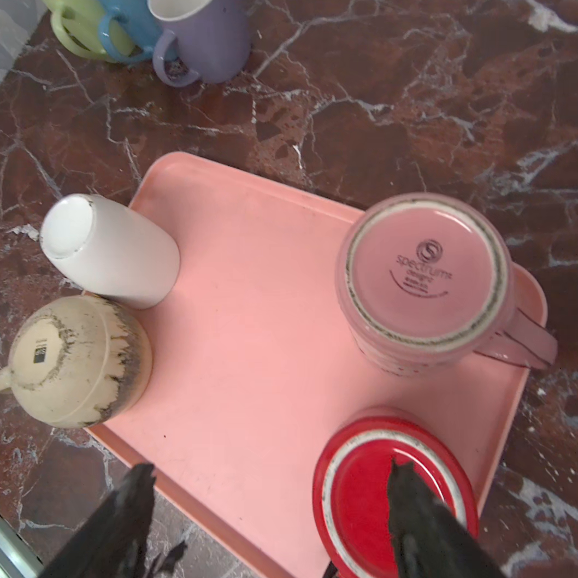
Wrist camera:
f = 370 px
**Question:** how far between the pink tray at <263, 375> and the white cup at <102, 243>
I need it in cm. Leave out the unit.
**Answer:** 16.3

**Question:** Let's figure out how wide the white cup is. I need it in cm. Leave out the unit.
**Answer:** 7.2

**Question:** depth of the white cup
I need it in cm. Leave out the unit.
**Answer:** 28.5

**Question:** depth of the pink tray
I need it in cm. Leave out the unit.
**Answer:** 31.4

